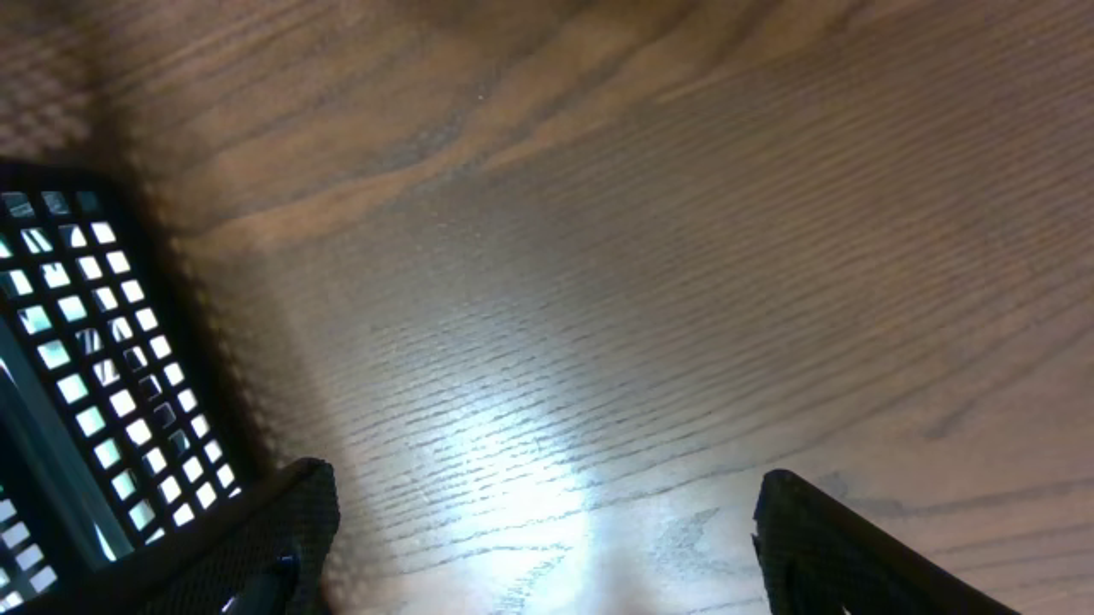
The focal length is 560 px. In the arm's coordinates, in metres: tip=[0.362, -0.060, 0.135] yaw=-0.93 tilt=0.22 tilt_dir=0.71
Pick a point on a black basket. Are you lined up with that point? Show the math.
Black basket: pixel (123, 443)
Where the gripper would land: (548, 314)
Offset right in the image ~ -0.147 m
Offset up in the image ~ -0.034 m
Image right, in the arm's axes = (cos(yaw), sin(yaw)) = (cos(-0.93), sin(-0.93)) = (0.598, -0.802)
Image up, in the arm's axes = (-sin(yaw), cos(yaw)) = (0.802, 0.598)
Move = offset right * image right + offset up * image up = -0.147 * (0.598, -0.802) + (-0.034) * (0.802, 0.598) = (-0.115, 0.098) m
Target = tip + move = (0.362, -0.060) + (-0.115, 0.098) = (0.247, 0.038) m
Length of the move = sqrt((-0.115)**2 + 0.098**2) = 0.151 m
Lined up (within 0.02 m)? 0.151 >= 0.02, so no
